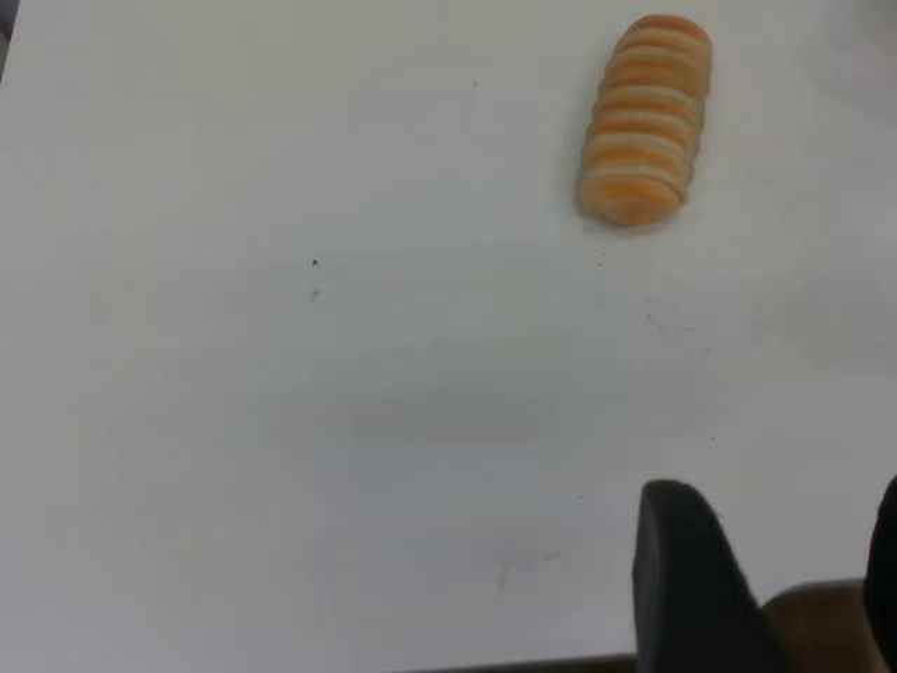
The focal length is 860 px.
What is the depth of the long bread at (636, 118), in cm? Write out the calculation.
Physical size ≈ 6.3 cm
Edges: (593, 110), (701, 132)
Size in pixels = √((701 - 593)² + (132 - 110)²) = 110 px
Distance = focal length · physical size / size in pixels = 860 · 6.3 / 110 = 49.3 cm
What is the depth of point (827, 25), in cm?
56.5
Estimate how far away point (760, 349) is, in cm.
46.4
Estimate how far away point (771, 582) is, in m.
0.41
